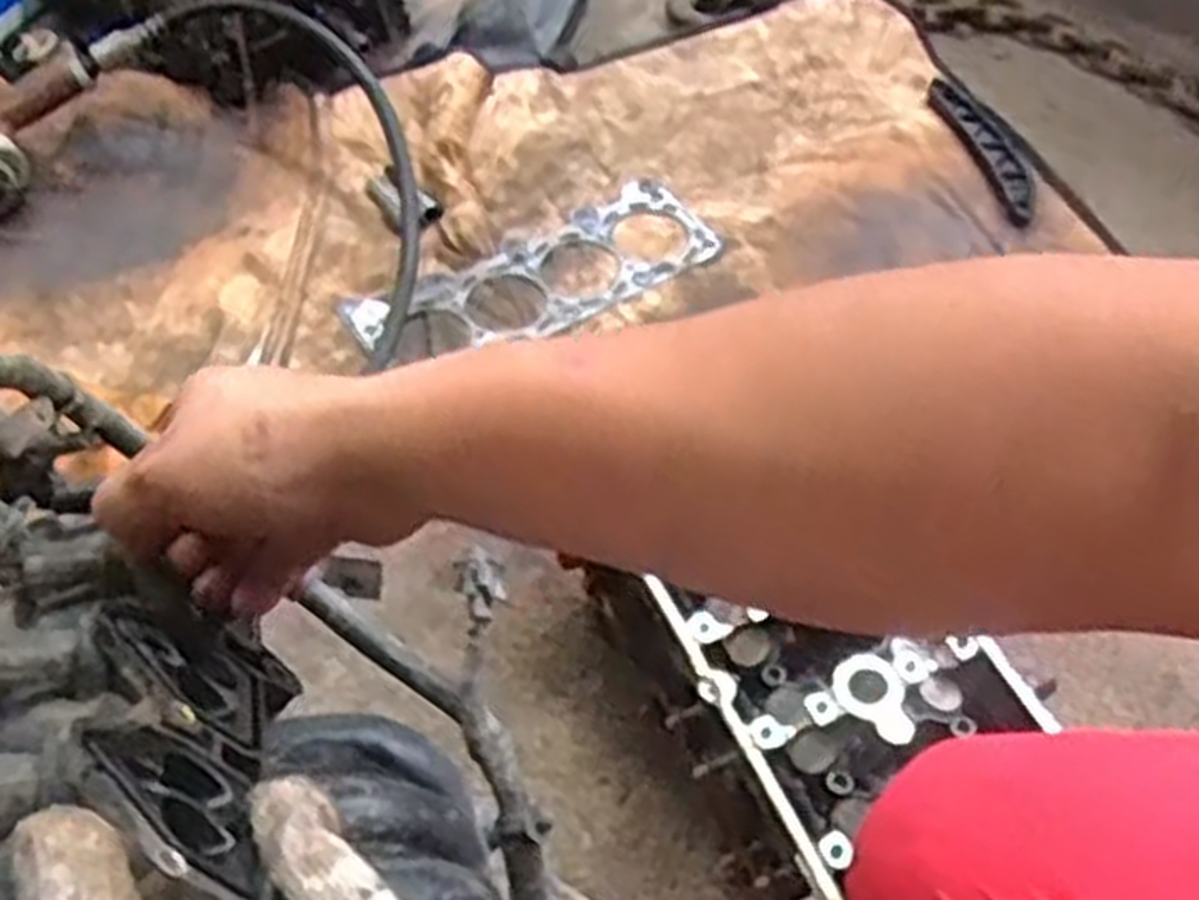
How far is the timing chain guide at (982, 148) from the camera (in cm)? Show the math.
Edges: (935, 77), (1033, 219)
Physical size ≈ 16.4 cm
Apparent size = √((1033 - 935)² + (219 - 77)²) = 173 px
Focal length ≈ 1270 px
Depth = focal length · physical size / apparent size = 1270 · 16.4 / 173 = 120.4 cm
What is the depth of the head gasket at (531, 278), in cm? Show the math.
Edges: (363, 350), (693, 210)
Physical size ≈ 31.3 cm
Apparent size = √((693 - 363)² + (350 - 210)²) = 358 px
Depth = focal length · physical size / apparent size = 1270 · 31.3 / 358 = 111.0 cm
